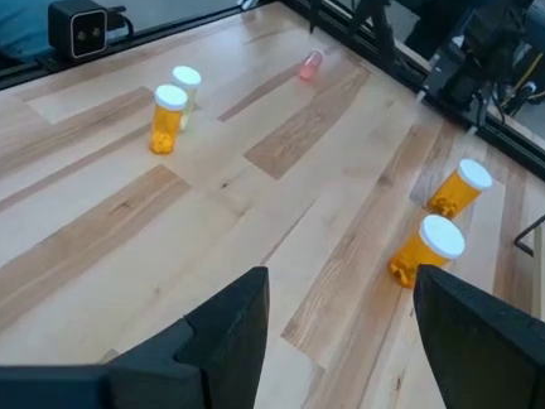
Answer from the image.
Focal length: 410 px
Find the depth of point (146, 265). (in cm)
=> 31.5 cm
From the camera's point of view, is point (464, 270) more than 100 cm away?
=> nope
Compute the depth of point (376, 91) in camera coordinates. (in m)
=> 0.658 m
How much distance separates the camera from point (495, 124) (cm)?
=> 70.9 cm
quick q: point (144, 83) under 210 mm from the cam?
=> nope
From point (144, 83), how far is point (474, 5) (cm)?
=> 81.6 cm
